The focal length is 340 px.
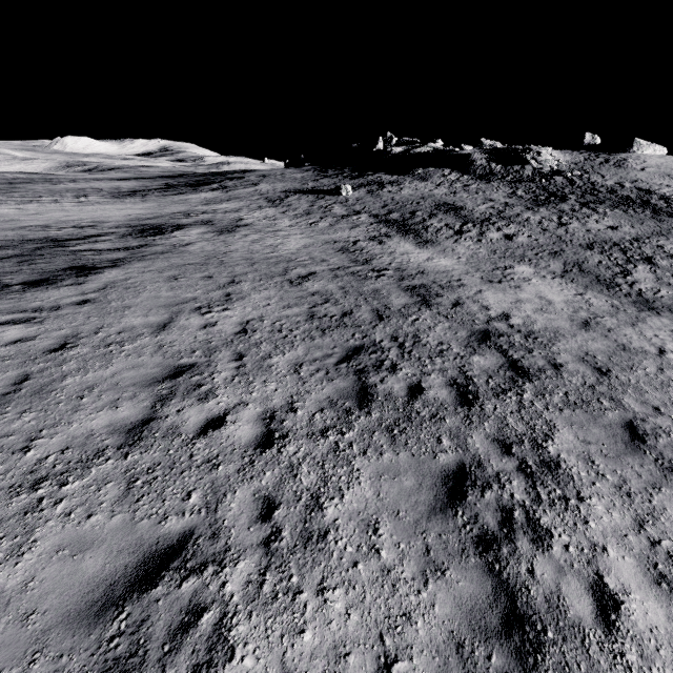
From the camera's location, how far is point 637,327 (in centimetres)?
1128

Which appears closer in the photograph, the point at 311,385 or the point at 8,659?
the point at 8,659

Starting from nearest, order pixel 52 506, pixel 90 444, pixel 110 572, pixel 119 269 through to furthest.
pixel 110 572, pixel 52 506, pixel 90 444, pixel 119 269

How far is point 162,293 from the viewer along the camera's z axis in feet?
36.2

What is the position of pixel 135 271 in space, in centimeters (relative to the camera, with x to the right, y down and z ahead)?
(-768, -247, 1283)

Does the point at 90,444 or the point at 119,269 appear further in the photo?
the point at 119,269

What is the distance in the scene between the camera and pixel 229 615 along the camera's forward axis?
3.44 metres

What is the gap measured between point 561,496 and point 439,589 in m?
2.56

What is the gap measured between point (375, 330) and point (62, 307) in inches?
356

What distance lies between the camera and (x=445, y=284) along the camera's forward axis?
13883 millimetres

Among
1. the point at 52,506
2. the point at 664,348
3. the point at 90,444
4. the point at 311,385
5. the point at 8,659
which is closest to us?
the point at 8,659

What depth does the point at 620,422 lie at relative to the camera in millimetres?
6758

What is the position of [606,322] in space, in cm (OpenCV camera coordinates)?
(920, -48, 1148)

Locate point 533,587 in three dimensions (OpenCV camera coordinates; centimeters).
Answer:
(231, 294, 394)

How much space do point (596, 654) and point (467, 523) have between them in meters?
1.61

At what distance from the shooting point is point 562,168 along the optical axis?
41.9 meters

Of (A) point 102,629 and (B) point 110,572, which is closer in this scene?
(A) point 102,629

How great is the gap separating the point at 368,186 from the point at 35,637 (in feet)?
137

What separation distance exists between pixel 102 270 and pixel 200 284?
4.09 meters

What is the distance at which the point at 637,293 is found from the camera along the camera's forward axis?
14547mm

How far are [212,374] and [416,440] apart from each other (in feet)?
14.4

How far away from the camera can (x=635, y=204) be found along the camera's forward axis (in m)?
29.0

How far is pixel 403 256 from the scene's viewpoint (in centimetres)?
1772
